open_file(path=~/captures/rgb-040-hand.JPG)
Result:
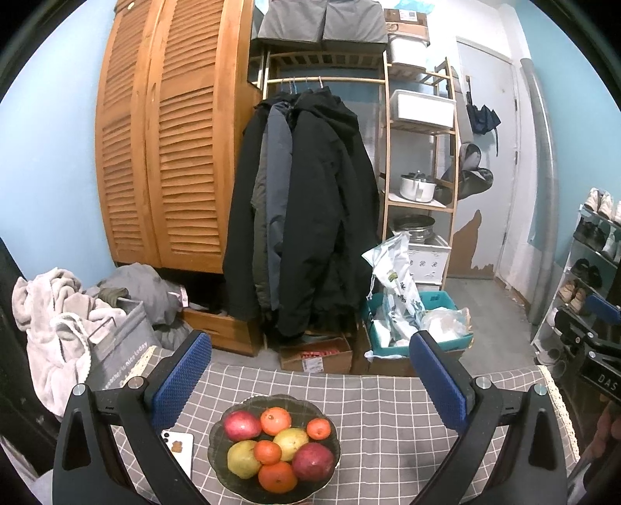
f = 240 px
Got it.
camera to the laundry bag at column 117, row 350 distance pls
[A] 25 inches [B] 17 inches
B
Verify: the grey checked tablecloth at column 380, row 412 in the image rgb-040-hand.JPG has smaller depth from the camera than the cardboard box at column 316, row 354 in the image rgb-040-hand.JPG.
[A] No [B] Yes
B
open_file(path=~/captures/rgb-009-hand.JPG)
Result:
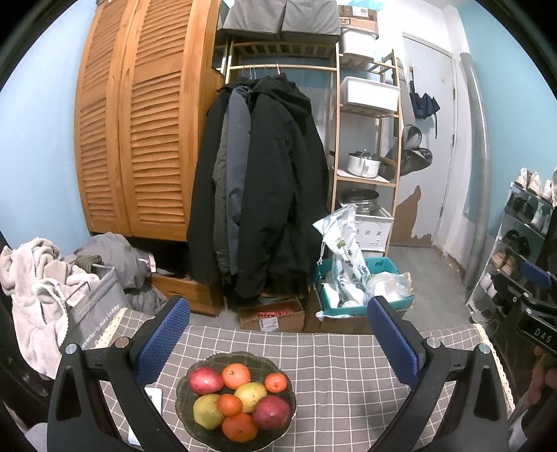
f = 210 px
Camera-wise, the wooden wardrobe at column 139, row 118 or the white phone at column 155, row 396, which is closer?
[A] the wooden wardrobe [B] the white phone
B
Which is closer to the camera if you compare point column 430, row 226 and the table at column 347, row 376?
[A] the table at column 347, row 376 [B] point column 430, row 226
A
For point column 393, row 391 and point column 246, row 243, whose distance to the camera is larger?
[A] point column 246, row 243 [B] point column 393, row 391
A
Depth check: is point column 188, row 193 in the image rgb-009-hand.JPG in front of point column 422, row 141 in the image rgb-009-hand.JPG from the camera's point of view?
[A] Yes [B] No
A
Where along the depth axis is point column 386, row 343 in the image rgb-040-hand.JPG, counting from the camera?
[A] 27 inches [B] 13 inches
A
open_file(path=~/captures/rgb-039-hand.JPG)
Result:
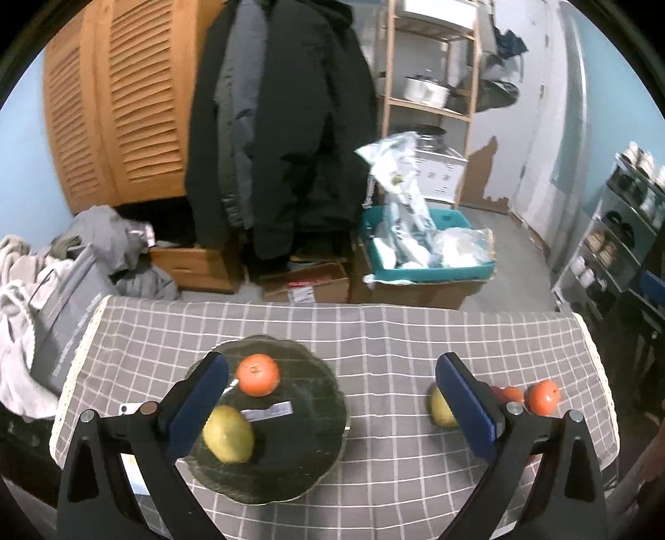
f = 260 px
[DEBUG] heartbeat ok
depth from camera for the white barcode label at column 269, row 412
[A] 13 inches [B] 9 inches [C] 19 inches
A
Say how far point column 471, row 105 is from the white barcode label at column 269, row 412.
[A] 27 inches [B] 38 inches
B
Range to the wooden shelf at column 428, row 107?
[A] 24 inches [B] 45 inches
A
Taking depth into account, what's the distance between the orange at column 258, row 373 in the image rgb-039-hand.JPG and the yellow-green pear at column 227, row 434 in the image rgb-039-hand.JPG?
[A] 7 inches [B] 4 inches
B
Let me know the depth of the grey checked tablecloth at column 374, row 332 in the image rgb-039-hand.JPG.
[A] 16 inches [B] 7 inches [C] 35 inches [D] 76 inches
A
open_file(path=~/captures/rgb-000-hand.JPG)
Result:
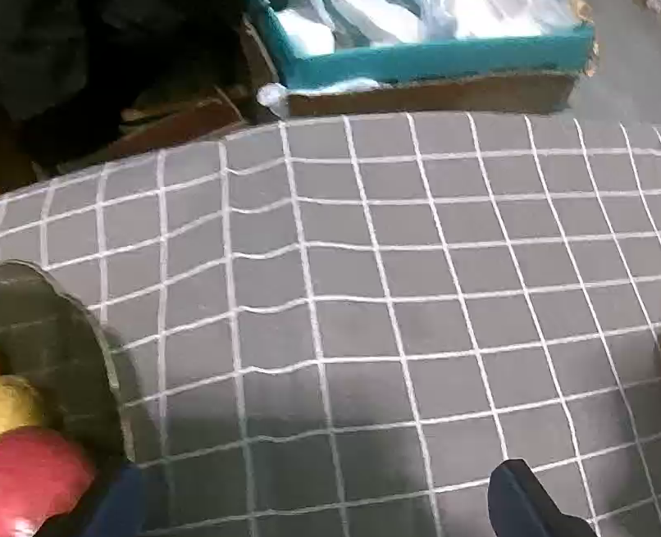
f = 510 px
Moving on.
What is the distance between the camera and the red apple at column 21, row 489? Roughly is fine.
5 inches
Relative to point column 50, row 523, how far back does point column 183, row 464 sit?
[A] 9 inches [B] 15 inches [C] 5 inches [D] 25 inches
C
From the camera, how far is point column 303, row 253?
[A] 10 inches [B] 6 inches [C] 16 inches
A
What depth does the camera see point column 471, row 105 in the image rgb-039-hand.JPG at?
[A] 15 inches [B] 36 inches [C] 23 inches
C
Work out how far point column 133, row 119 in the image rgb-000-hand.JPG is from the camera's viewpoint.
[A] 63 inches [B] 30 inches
B
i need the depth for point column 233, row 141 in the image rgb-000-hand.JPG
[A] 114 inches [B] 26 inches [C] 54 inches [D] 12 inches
D
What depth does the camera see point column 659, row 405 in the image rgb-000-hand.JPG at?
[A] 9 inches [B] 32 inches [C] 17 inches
A
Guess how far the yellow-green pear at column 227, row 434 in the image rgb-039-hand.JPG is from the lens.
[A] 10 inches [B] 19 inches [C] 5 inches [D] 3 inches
A
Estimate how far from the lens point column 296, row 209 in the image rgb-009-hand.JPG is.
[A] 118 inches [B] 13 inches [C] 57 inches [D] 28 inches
D
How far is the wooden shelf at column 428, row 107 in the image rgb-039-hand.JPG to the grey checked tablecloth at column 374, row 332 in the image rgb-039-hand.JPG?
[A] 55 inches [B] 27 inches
B
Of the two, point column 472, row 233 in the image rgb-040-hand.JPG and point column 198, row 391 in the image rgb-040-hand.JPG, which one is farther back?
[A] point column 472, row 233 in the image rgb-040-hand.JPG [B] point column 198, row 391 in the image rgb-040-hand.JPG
A
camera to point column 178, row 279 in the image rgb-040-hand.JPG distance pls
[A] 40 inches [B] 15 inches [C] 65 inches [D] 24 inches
A
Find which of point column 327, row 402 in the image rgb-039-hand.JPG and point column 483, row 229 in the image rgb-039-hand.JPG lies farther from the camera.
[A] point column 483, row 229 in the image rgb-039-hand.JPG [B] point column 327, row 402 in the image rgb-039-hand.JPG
A
